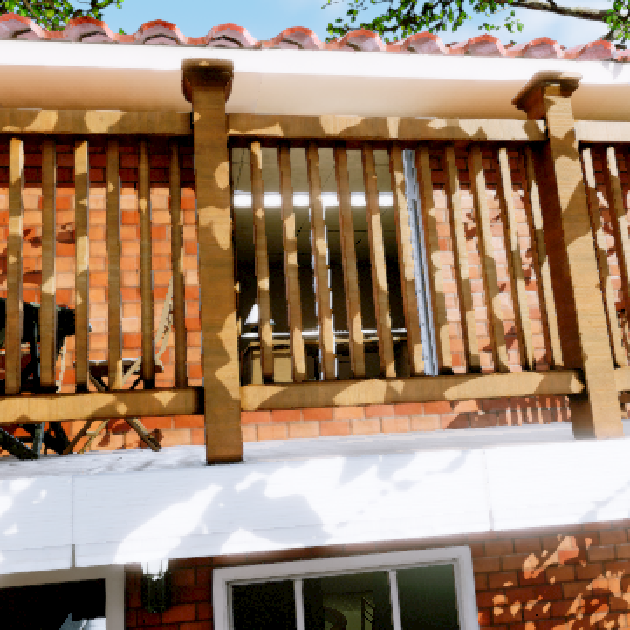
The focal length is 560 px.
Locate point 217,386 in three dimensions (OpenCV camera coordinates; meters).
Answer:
(-0.25, 0.18, 1.38)

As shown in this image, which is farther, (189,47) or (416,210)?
(416,210)

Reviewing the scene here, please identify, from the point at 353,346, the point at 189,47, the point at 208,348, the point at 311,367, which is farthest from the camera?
the point at 311,367

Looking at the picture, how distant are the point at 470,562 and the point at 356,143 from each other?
3.81 m

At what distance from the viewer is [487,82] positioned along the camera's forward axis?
15.3 feet

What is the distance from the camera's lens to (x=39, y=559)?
117 cm

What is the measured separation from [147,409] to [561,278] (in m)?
1.23

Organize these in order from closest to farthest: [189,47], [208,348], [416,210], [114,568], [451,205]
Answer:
1. [208,348]
2. [451,205]
3. [114,568]
4. [189,47]
5. [416,210]

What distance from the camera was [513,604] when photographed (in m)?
4.43

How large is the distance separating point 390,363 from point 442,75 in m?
3.70

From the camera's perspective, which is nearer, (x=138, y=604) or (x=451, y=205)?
(x=451, y=205)

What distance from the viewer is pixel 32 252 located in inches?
164

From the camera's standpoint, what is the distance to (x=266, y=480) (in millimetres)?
1308

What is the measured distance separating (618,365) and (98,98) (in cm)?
410

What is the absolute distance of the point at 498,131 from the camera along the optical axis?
1.73m

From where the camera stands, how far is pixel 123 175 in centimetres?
445

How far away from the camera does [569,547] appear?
4.63 metres

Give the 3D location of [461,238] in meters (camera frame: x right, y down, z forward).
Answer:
(0.41, -0.22, 1.66)

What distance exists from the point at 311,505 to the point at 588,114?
521cm

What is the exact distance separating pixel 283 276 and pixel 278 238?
5.01 feet

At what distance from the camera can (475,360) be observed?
159cm

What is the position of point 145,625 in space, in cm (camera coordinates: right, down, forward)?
(-121, 222, 380)
